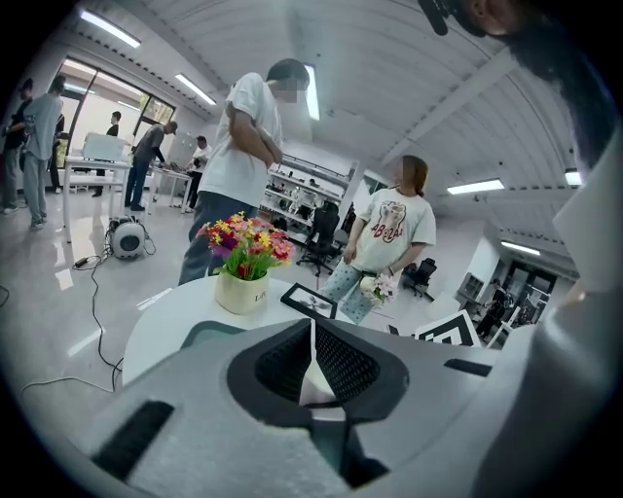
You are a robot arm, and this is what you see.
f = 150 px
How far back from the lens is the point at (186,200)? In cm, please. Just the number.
234.3
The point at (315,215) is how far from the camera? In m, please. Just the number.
2.309
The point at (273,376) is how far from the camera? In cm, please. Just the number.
6.2
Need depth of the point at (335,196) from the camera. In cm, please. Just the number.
336.7
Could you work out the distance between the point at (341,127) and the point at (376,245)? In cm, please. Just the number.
318.7
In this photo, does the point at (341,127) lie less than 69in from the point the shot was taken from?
No
